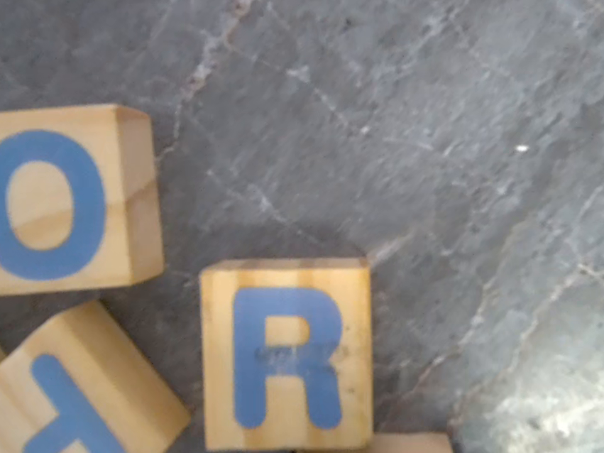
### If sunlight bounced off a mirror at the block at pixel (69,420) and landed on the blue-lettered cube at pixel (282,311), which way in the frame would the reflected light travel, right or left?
Right.

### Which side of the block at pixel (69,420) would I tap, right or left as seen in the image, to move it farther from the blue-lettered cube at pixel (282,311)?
Right.

